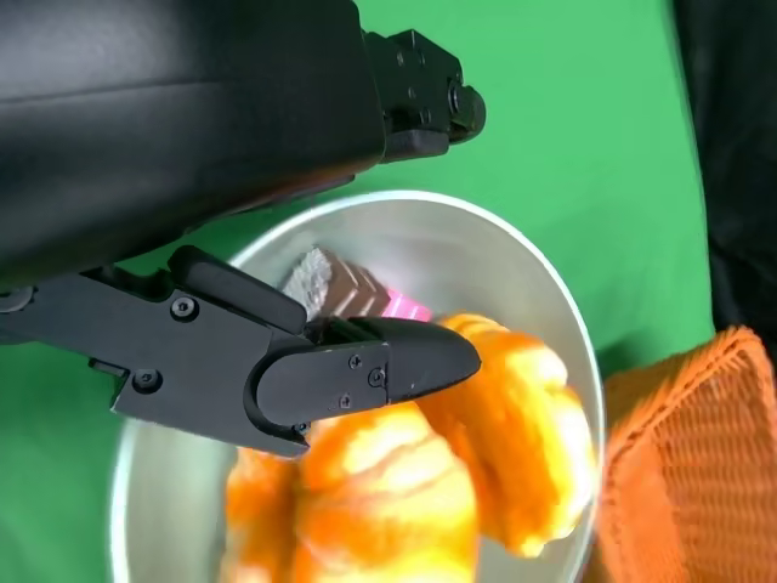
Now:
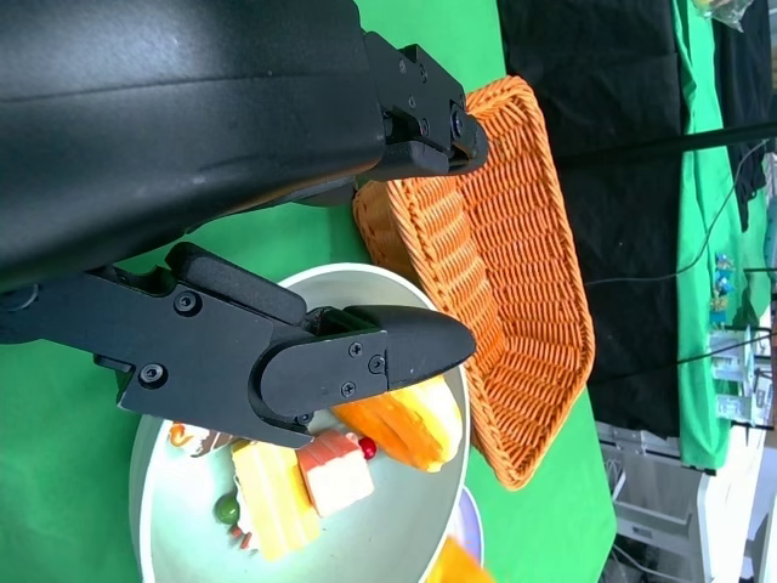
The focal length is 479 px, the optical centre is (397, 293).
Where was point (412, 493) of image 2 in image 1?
out of view
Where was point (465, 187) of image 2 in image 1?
[658, 423]
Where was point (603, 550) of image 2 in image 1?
out of view
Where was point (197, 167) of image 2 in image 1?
on the gripper
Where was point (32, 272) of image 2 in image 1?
on the gripper
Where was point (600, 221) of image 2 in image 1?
out of view
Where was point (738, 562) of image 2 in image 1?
out of view
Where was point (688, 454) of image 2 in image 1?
out of view
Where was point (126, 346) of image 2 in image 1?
on the gripper
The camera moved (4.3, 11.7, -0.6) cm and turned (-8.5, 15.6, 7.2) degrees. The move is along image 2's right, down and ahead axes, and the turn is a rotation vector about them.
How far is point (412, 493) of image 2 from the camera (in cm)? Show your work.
In image 1: out of view, so can't triangulate
Depth ≈ 32.2 cm
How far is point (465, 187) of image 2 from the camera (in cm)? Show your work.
In image 1: (658, 423)
Lens distortion: small
Without the rotation = (658, 423) rotated by (8.5, -15.6, -7.2) degrees = (512, 318)
Parallax in y = 318 - 187 = 131 px
Pixels from centre = 318 - 293 = 25 px
Depth = (focal length × move down - pixels from centre × move ahead) / parallax = (479 × 11.7 - 25 × (-0.6)) / 131 = (5604.3 - (-15)) / 131 = 5619.3 / 131 = 42.9 cm
